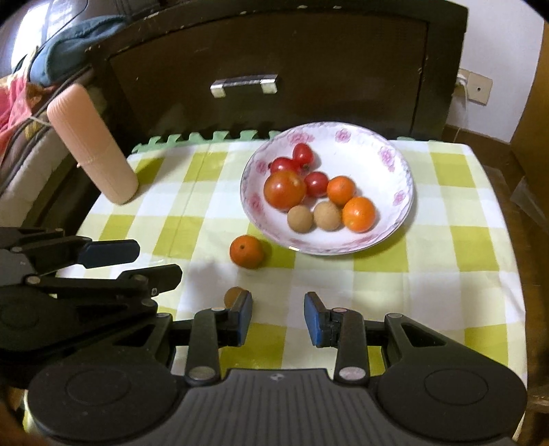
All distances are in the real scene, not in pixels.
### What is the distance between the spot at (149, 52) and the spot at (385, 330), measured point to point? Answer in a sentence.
The distance from the spot at (149, 52) to the spot at (385, 330) is 42.1cm.

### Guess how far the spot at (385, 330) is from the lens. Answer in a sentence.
The z-distance from the camera to the spot at (385, 330) is 8.6cm.

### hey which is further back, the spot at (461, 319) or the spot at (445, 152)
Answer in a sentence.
Checking the spot at (461, 319) against the spot at (445, 152), the farther from the camera turns out to be the spot at (445, 152).

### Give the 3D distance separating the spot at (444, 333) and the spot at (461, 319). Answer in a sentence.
The spot at (444, 333) and the spot at (461, 319) sit about 2.4cm from each other.

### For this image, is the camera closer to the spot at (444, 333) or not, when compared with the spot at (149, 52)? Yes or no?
yes

